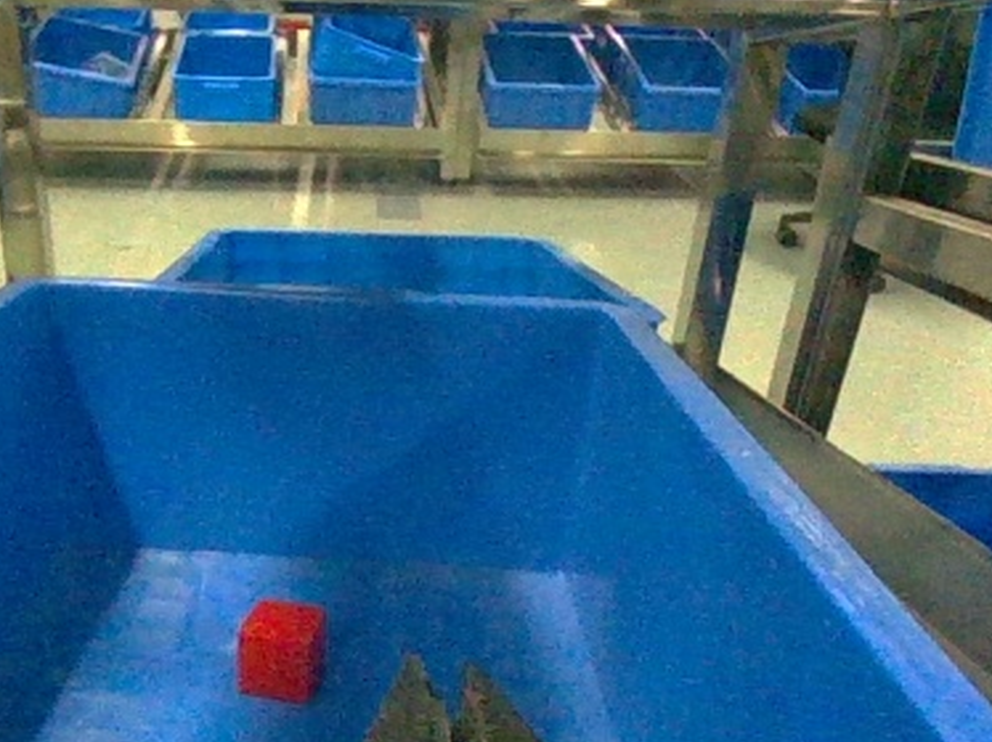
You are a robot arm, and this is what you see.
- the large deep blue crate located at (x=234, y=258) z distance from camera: 0.999 meters.
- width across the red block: 0.041 meters.
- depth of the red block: 0.512 meters.
